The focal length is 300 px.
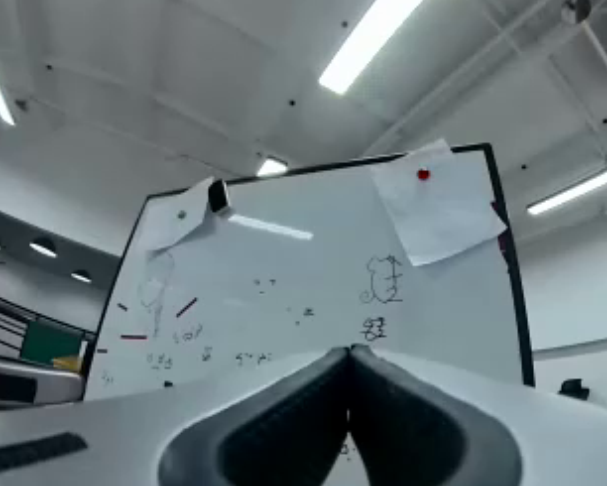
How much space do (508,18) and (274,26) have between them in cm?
195.7

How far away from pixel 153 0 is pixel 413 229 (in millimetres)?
3189

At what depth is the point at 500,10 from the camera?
1.458 meters

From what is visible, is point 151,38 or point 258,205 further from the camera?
point 151,38

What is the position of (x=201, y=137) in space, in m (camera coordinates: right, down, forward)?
(-1.387, -1.356, 3.785)

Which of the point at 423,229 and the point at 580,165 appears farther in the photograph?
the point at 580,165

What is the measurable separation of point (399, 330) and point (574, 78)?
285.7cm

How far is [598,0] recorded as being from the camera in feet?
3.230

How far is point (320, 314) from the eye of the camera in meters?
0.635

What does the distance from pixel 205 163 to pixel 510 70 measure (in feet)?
13.115

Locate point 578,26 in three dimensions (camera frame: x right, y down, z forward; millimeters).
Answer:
(1923, -1502, 1231)

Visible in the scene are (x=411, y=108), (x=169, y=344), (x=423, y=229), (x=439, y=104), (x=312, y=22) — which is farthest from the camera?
(x=411, y=108)

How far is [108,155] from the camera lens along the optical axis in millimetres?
4196

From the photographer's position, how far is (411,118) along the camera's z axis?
2562 millimetres

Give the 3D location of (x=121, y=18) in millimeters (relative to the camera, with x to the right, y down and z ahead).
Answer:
(-1968, -2186, 2388)

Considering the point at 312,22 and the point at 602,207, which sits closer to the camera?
the point at 312,22

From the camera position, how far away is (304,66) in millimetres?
2561

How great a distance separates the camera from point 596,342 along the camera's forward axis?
2581 mm

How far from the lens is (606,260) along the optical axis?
8.771 feet

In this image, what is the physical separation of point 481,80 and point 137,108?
399.1cm

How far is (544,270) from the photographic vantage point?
346.7 cm

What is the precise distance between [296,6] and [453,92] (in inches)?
61.41

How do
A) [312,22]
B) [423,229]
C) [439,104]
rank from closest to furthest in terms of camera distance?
[423,229]
[312,22]
[439,104]
